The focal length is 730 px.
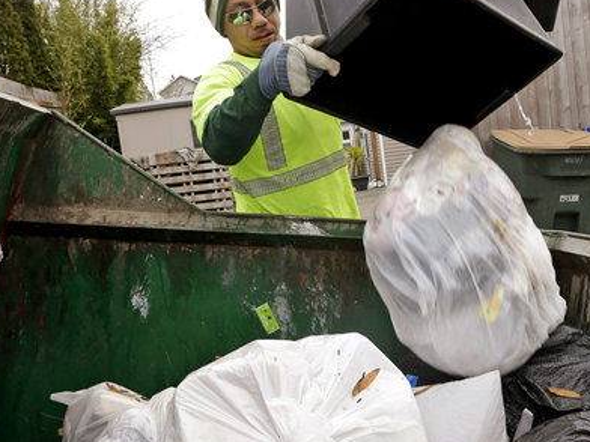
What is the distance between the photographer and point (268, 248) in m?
2.21

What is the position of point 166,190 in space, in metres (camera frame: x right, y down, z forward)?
(-0.38, -0.09, 2.20)

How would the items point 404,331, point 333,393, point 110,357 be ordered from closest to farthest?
point 333,393 → point 404,331 → point 110,357

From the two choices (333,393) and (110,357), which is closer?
(333,393)

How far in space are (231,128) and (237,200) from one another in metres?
0.59

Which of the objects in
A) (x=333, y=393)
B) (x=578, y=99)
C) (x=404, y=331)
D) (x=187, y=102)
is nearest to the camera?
(x=333, y=393)

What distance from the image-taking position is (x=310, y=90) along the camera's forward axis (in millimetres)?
2126

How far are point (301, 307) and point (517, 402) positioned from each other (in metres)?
0.73

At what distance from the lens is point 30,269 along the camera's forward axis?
2.23 meters

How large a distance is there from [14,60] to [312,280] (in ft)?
47.5

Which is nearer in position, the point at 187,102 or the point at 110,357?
the point at 110,357

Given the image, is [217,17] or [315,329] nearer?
[315,329]

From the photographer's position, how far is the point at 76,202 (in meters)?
2.20

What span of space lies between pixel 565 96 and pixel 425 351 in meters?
4.54

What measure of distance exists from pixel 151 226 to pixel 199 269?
190 mm

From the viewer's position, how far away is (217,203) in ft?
29.6

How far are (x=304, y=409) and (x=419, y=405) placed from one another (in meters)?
0.34

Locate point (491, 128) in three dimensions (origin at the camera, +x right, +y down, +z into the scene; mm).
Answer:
(1525, -711, 5615)

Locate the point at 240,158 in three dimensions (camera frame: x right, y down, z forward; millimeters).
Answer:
(-169, -194, 2349)

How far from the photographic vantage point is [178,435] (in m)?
1.47

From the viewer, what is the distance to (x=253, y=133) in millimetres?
2238

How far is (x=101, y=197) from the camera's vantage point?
2.19 m

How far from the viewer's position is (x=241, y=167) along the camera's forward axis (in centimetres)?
263
